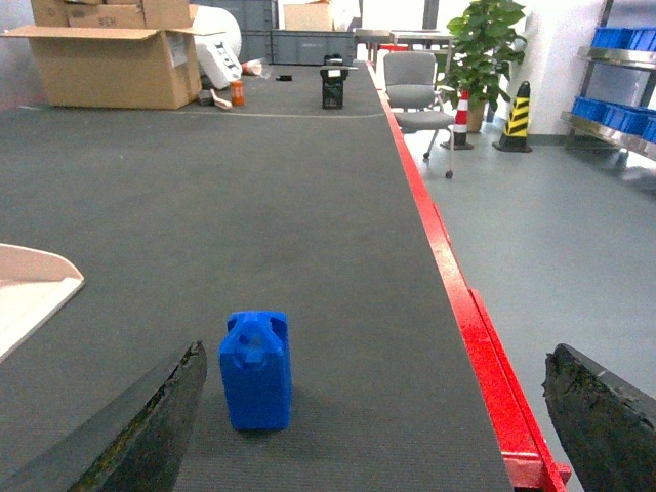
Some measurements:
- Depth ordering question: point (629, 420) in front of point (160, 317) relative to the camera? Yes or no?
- Yes
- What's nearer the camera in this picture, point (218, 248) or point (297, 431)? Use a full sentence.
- Between point (218, 248) and point (297, 431), the lens is nearest to point (297, 431).
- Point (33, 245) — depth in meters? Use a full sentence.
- The estimated depth of point (33, 245) from the camera is 0.586 m.
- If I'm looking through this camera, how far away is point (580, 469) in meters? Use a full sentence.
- The estimated depth of point (580, 469) from the camera is 0.084 m.
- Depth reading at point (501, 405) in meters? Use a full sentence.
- From the lens, point (501, 405) is about 0.353 m away.
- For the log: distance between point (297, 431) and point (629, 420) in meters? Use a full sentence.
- The distance from point (297, 431) to point (629, 420) is 0.286 m.
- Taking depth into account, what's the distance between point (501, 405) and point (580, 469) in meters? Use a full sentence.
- Taking depth into account, point (501, 405) and point (580, 469) are 0.298 m apart.
